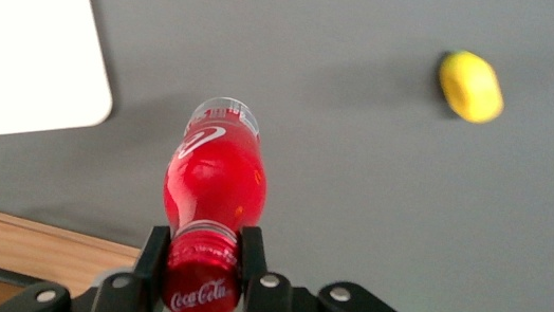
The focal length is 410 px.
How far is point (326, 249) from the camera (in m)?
0.577
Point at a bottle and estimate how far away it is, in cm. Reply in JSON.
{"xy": [211, 172], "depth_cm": 17.8}
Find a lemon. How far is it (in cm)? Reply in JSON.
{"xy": [472, 86], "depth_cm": 44.1}
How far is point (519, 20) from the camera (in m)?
0.462
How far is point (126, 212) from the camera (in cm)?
55.1
